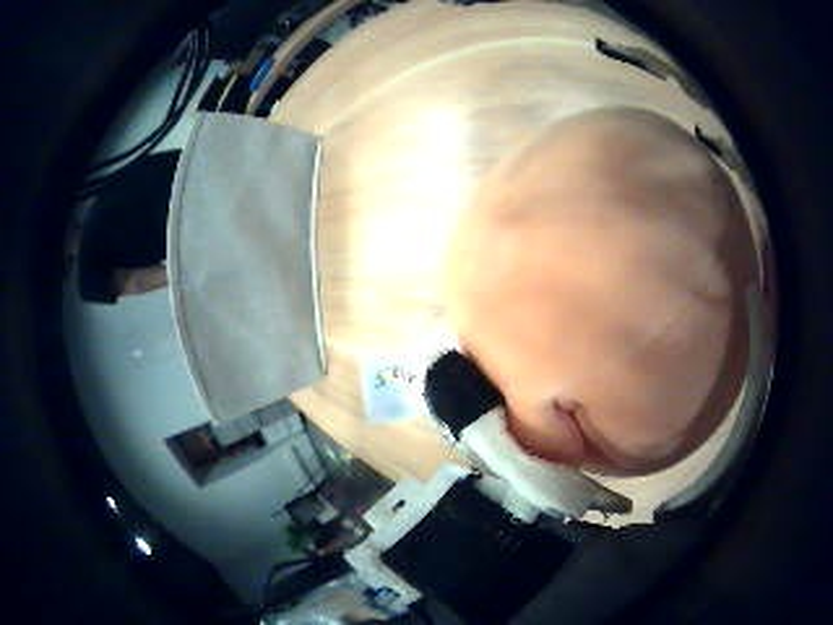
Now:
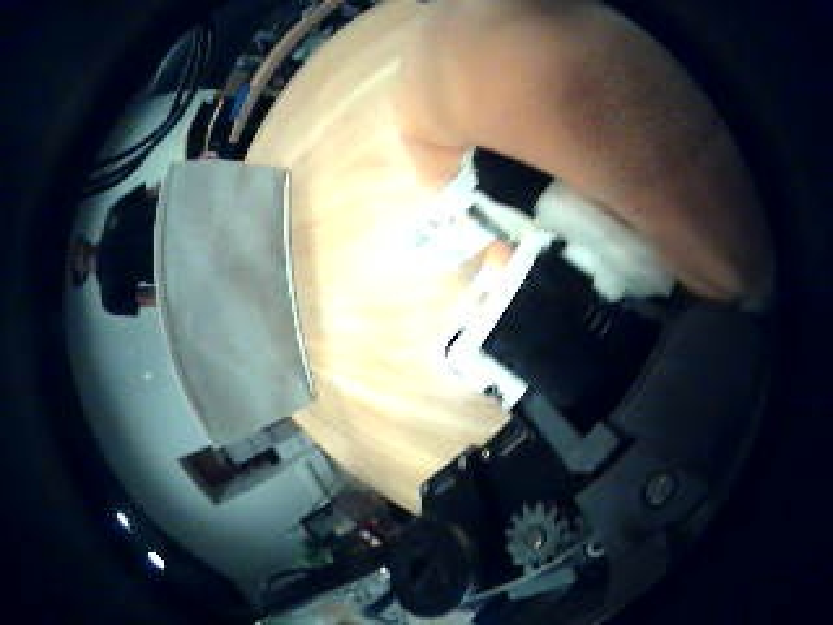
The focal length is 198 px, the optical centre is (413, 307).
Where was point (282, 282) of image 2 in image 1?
[304, 249]
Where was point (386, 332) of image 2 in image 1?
[429, 299]
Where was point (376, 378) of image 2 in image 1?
[408, 350]
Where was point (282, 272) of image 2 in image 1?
[305, 239]
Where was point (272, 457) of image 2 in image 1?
[257, 440]
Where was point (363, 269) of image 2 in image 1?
[410, 236]
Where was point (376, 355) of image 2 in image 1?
[412, 324]
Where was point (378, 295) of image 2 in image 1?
[425, 262]
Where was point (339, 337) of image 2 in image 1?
[369, 307]
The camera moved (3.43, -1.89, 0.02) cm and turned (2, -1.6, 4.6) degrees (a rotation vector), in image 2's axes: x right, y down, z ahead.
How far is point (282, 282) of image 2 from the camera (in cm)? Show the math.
Match in image 1: (304, 249)
Lens distortion: too large to triangulate
Estimated depth ≈ 20.9 cm
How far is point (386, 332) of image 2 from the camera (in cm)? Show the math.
Match in image 1: (429, 299)
Lens distortion: small
Without the rotation = (429, 299) rotated by (-2, 1.6, -4.6) degrees = (434, 304)
Shift in x = 434 − 386 = 48 px
Pixels from centre = 434 − 413 = 21 px
Depth = (focal length × move right − pixels from centre × move ahead) ÷ shift = (198 × 3.43 − 21 × 0.02) ÷ 48 = (679.14 − 0.42) ÷ 48 = 678.72 ÷ 48 = 14.1 cm
